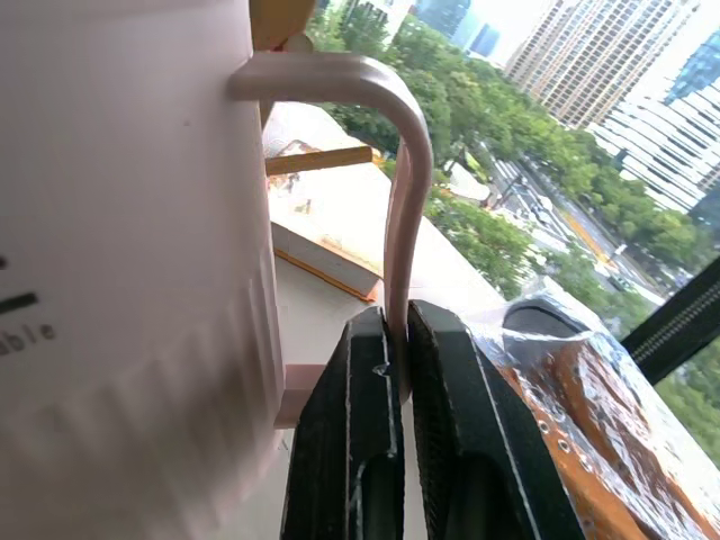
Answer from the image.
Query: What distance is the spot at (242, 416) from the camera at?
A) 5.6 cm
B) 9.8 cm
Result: B
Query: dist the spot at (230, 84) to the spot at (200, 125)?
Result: 0.8 cm
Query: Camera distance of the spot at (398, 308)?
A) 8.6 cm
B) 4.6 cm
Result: A
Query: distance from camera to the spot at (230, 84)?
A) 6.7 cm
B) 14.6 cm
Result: A
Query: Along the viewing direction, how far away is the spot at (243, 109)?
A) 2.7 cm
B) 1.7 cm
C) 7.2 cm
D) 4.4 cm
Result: C
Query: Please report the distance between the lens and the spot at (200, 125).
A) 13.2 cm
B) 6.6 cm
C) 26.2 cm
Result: B
